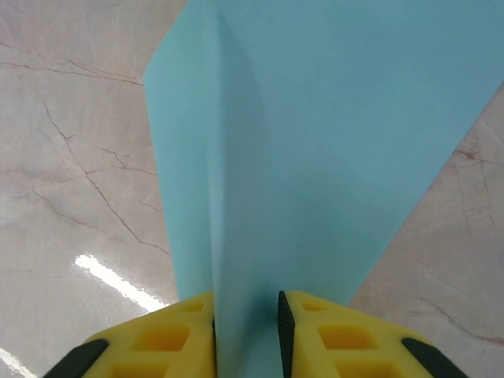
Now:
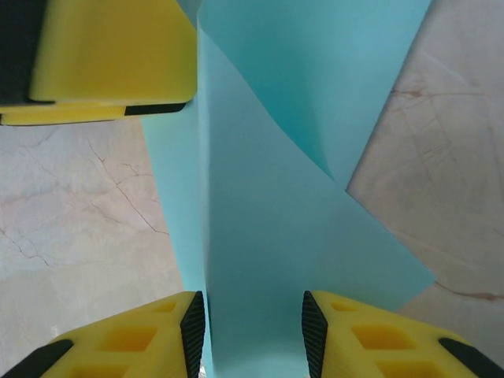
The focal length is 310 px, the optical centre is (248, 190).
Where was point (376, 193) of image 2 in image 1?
[420, 238]
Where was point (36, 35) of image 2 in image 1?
moved
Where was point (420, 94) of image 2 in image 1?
[474, 157]
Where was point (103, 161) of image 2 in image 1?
[68, 138]
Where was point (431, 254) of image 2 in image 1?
[460, 301]
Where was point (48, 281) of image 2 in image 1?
out of view
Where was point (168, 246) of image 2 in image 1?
[157, 262]
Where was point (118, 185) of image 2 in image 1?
[89, 175]
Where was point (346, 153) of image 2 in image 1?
[400, 196]
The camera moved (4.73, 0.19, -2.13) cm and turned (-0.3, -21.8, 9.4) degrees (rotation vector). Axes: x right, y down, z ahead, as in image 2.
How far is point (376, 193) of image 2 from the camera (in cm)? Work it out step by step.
Same point in image 1: (420, 238)
Lens distortion: small
Corrected for the turn = (420, 238) rotated by (0.3, 21.8, -9.4) degrees = (637, 203)
Disparity in x = 637 − 376 = 261 px
Pixels from centre = 637 − 248 = 389 px
Depth = (focal length × move right − pixels from centre × move ahead) ÷ disparity = (310 × 4.73 − 389 × (-2.13)) ÷ 261 = (1466.3 − (-828.57)) ÷ 261 = 2294.87 ÷ 261 = 8.8 cm
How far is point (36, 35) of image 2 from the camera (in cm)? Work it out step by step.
Same point in image 1: it moved, so can't triangulate
Depth by eye ≈ 4.8 cm
